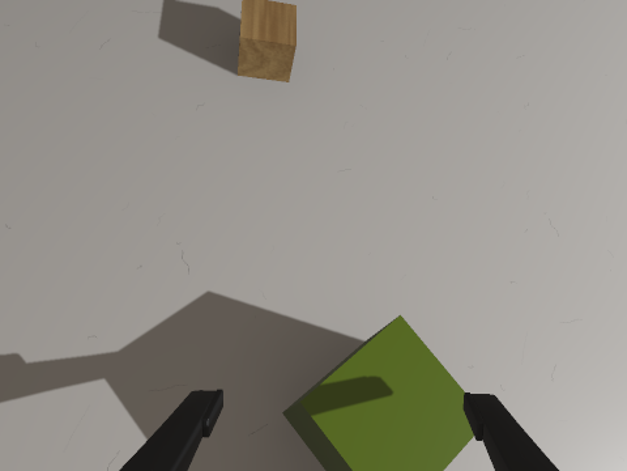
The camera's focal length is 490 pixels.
The image puts the cube located at column 267, row 39 at a depth of twenty-two centimetres.
The image puts the surface at column 557, row 342 at a depth of twenty-one centimetres.
The image puts the block located at column 384, row 408 at a depth of fifteen centimetres.
The image puts the surface at column 311, row 429 at a depth of fifteen centimetres.
